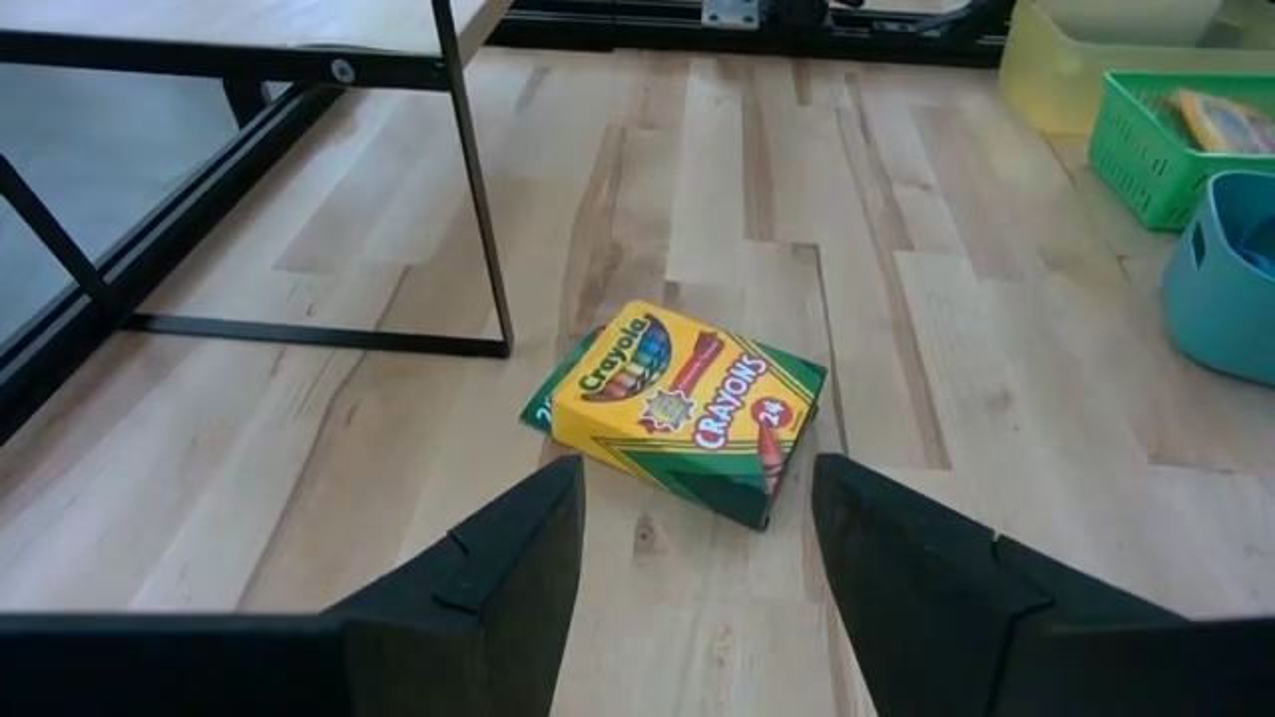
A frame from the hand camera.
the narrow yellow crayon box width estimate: 3.8 inches
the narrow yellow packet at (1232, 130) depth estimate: 15.2 inches
